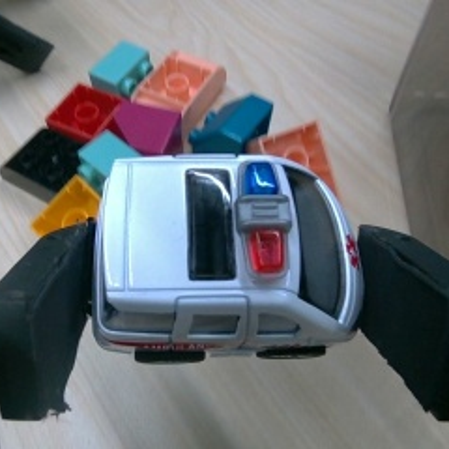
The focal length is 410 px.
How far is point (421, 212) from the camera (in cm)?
18.4
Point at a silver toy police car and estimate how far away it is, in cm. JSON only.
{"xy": [227, 262], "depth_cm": 8.0}
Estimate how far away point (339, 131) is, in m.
0.233
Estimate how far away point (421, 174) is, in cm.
18.5
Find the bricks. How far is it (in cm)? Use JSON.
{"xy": [167, 113], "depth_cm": 20.1}
